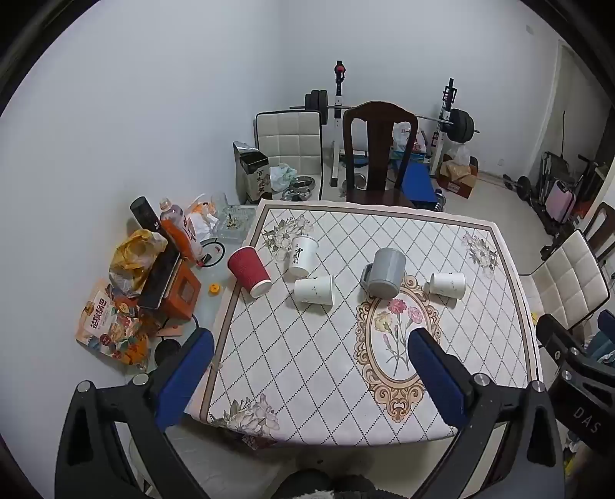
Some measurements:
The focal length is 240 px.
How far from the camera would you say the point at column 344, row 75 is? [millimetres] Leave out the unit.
1665
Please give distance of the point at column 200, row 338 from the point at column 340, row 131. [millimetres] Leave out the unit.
2461
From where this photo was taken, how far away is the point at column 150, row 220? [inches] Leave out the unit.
20.4
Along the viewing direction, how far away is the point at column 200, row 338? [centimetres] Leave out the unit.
9.6
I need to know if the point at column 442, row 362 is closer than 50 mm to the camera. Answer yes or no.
no
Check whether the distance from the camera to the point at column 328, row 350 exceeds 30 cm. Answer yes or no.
yes
